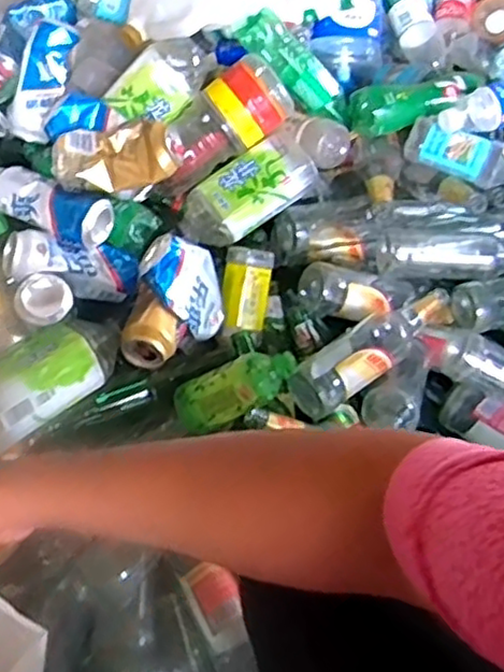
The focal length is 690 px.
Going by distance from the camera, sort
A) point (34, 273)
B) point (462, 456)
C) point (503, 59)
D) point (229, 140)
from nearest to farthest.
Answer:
point (462, 456)
point (34, 273)
point (229, 140)
point (503, 59)

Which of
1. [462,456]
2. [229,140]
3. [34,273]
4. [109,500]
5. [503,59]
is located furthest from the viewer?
[503,59]

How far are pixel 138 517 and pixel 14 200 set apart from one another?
0.532 meters

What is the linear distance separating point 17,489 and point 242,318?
0.487 meters

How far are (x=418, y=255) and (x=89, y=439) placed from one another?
0.505 m

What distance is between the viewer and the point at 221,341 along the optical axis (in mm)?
939

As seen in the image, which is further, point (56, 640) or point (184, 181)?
point (184, 181)

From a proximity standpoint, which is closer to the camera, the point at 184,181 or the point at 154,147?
the point at 154,147

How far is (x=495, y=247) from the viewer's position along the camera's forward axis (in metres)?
0.967

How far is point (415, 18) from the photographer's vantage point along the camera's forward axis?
1.035 meters

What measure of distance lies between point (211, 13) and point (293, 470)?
2.210 ft

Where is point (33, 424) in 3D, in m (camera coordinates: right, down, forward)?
(-0.246, 0.096, 0.795)

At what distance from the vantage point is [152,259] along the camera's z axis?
2.728 feet

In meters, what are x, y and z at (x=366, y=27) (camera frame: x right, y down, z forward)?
(0.174, -0.466, 1.003)

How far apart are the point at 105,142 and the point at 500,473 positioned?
2.147 feet

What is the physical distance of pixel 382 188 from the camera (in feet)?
3.113

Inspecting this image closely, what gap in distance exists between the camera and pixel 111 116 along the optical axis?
0.869 m

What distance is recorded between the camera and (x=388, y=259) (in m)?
0.957

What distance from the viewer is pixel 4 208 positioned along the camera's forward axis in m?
0.853

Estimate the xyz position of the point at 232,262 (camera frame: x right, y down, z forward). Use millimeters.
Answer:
(-26, -99, 922)

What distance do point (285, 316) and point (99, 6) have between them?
0.517 m

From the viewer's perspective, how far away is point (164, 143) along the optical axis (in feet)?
2.661

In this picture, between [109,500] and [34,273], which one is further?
[34,273]
